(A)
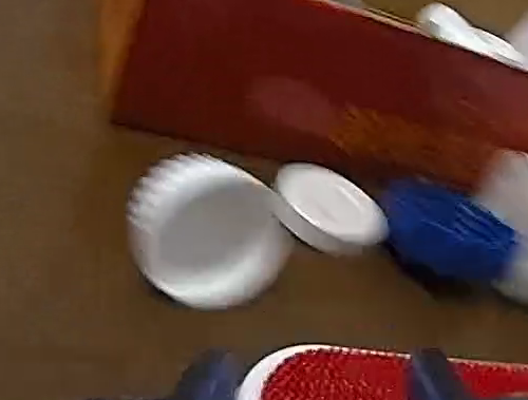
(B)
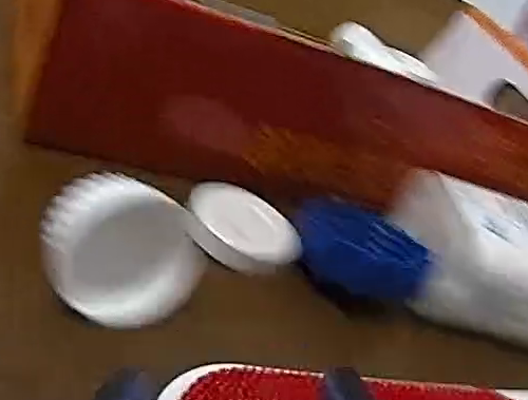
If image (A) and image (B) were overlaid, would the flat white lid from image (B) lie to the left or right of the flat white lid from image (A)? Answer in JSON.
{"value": "left"}
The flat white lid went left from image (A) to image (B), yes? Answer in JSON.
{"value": "yes"}
